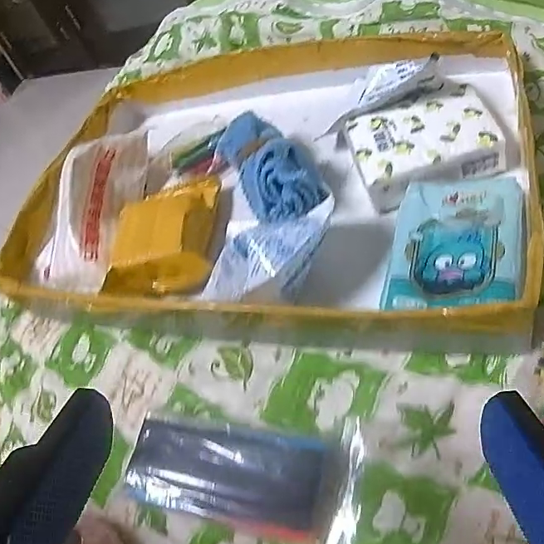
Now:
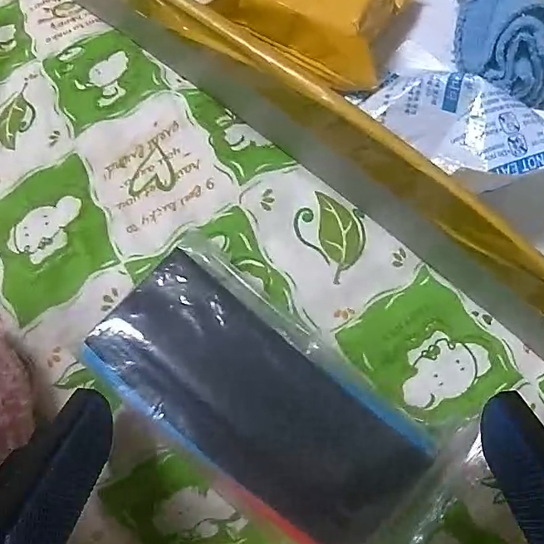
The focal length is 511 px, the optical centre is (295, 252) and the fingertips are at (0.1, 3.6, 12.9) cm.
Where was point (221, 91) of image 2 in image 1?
[145, 325]
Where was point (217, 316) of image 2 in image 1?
[177, 441]
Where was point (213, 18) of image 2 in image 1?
[109, 296]
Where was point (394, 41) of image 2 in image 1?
[222, 228]
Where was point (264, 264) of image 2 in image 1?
[205, 403]
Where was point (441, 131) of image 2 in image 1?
[244, 276]
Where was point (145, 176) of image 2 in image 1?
[128, 394]
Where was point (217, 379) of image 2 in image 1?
[195, 472]
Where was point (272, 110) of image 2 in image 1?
[175, 318]
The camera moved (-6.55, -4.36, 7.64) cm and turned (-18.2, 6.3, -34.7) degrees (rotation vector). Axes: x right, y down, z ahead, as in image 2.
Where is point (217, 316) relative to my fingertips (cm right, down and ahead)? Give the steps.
Same point in image 1: (177, 441)
Lens distortion: significant, but it mostly cancels in the depth
Without the rotation = (177, 441) rotated by (18.2, -6.3, 34.7) degrees = (85, 168)
Parallax in y = 168 - 316 = -148 px
Pixels from centre = 168 - 252 = -84 px
Depth = (focal length * move down - pixels from centre * move ahead) / parallax = (511 * (-4.36) - (-84) * 7.64) / (-148) = (-2227.96 - (-641.76)) / (-148) = -1586.2 / (-148) = 10.7 cm
Right of the camera = (x - centre x) * depth / focal length = (217 - 295) * 10.7 / 511 = -1.6 cm
Down from the camera = (y - centre y) * depth / focal length = (316 - 252) * 10.7 / 511 = 1.3 cm
Offset = (right, down, depth) - fingertips = (-1.6, 1.3, 10.7) - (0.1, 3.6, 12.9) = (-1.7, -2.3, -2.2) cm
Between the fingers? no
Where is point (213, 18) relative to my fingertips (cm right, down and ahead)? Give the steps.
Same point in image 1: (109, 296)
Lens distortion: too large to triangulate
Estimated depth: about 12.0 cm
Right of the camera: about -2.1 cm
Down from the camera: about -6.0 cm
Offset = (right, down, depth) - fingertips = (-2.1, -6.0, 12.0) - (0.1, 3.6, 12.9) = (-2.2, -9.6, -0.9) cm
Between the fingers? no
